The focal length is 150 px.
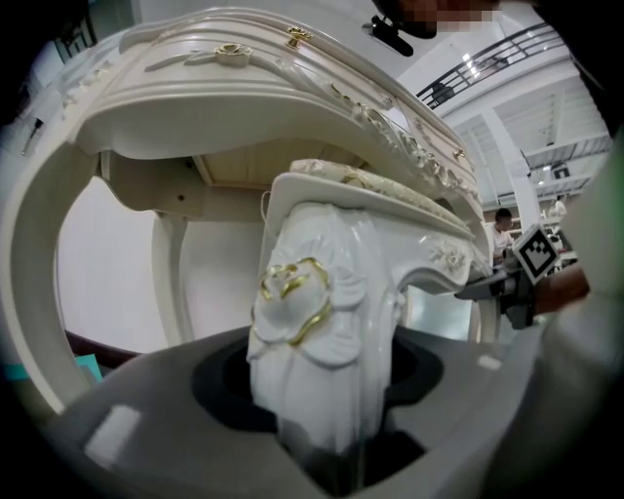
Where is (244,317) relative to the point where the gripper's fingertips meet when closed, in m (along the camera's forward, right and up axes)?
(0.275, -0.215, -0.149)

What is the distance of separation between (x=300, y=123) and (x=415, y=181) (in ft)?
0.501

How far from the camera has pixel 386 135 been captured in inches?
4.64

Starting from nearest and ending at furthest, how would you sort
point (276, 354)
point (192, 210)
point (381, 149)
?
point (276, 354) → point (381, 149) → point (192, 210)

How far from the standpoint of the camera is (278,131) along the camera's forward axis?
9.8 cm

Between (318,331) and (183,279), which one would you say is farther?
(183,279)

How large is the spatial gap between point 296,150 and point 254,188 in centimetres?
17.0

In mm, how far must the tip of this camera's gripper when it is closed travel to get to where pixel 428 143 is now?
312

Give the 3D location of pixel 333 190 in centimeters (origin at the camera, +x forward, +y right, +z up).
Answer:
(7.9, 1.1, 3.3)

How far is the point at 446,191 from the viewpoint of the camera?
0.182 metres

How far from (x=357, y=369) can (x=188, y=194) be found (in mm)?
456

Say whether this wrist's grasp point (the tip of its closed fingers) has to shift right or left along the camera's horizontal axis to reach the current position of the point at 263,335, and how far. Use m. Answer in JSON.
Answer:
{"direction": "left", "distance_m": 0.031}

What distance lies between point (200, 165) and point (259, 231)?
8.47 inches

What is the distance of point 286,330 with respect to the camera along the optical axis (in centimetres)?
5.7

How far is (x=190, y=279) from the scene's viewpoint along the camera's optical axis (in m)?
0.339

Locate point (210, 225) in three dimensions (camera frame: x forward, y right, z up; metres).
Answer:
(0.347, -0.283, 0.063)

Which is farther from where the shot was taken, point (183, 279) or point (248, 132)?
point (183, 279)

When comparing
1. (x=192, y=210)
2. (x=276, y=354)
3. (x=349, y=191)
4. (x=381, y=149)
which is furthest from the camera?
(x=192, y=210)

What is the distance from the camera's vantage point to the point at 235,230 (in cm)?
36.8

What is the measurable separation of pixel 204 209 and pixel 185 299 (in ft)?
0.876

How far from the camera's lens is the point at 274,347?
0.056m

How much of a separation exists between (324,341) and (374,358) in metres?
0.026

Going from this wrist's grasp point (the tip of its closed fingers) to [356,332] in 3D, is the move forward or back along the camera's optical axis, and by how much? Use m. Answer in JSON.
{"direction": "back", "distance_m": 0.052}

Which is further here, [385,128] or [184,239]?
[184,239]

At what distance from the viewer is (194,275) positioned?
342mm

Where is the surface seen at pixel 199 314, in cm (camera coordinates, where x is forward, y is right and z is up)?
(34.4, -33.8, -19.3)

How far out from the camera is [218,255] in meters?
0.360
